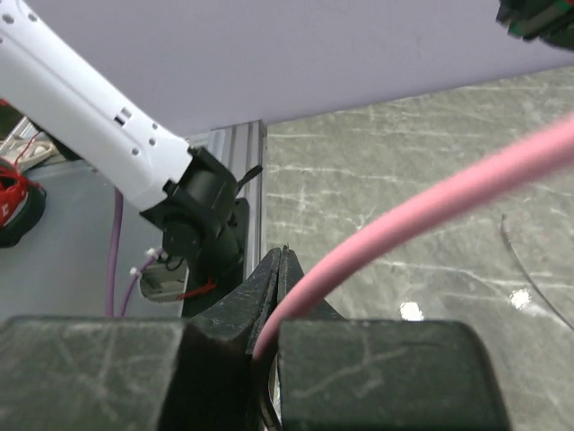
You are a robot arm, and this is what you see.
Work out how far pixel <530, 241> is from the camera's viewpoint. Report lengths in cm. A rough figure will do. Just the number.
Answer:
38
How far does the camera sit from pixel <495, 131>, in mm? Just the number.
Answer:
500
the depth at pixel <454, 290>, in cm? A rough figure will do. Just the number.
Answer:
36
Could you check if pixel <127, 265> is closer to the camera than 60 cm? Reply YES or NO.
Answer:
YES
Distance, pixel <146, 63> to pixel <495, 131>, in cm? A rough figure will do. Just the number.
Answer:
54
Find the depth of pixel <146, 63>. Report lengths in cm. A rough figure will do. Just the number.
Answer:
55
